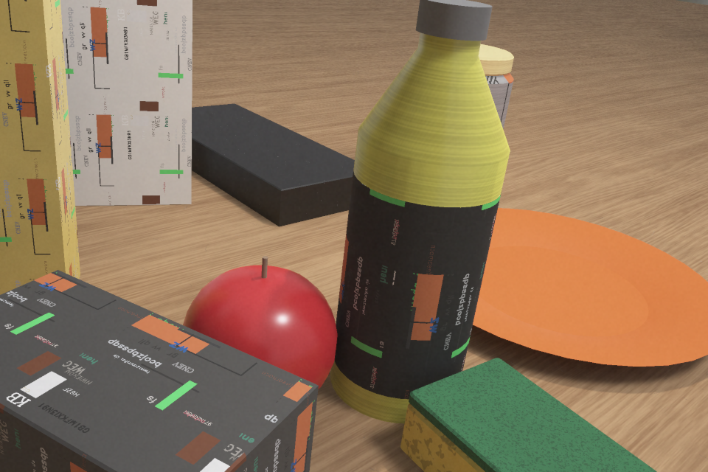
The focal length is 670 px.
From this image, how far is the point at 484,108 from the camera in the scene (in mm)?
278

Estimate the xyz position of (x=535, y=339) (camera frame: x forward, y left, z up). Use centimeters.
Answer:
(38.4, -10.4, -6.0)

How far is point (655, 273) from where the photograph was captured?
48.9 cm

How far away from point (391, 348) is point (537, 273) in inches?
8.27

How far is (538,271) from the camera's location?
0.487m

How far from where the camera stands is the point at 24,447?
0.195 meters

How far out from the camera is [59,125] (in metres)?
0.349

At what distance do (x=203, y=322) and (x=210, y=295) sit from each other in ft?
0.044

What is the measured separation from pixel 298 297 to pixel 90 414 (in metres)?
0.120

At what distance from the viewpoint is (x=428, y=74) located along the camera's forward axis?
274 millimetres

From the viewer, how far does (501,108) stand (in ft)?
1.832

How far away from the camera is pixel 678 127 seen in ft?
3.236

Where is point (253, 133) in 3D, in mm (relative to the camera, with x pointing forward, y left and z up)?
(624, 94, 96)

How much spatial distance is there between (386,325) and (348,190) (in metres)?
0.260

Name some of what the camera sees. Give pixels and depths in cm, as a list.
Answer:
- box (268, 165): 55.0 cm
- bottle (420, 217): 28.1 cm

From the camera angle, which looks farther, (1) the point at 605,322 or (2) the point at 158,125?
(2) the point at 158,125

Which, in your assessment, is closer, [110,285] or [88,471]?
[88,471]
